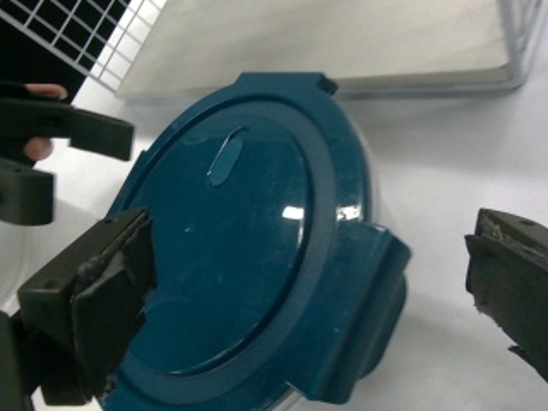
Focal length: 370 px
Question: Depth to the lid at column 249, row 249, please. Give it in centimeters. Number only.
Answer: 12.8

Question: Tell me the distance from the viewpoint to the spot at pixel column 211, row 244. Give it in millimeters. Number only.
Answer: 140

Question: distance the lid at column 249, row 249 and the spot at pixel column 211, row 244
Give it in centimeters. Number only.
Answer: 1.9

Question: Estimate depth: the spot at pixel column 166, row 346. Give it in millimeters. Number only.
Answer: 133

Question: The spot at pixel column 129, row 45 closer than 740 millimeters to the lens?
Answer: yes

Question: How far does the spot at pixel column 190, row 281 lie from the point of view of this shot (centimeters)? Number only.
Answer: 13.9

